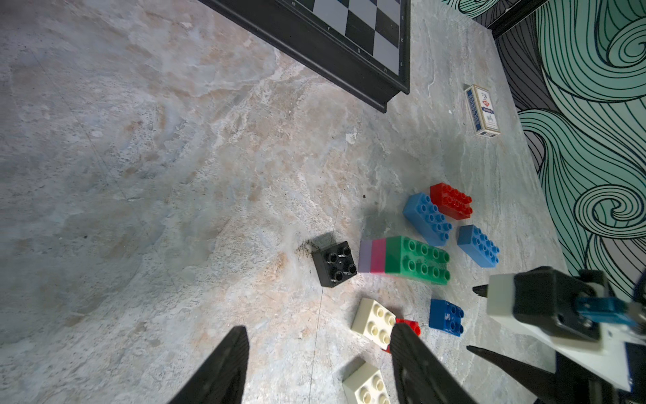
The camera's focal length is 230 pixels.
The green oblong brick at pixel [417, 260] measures 31 mm across.
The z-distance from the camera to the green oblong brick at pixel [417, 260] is 208 mm.
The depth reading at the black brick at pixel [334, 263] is 206 mm.
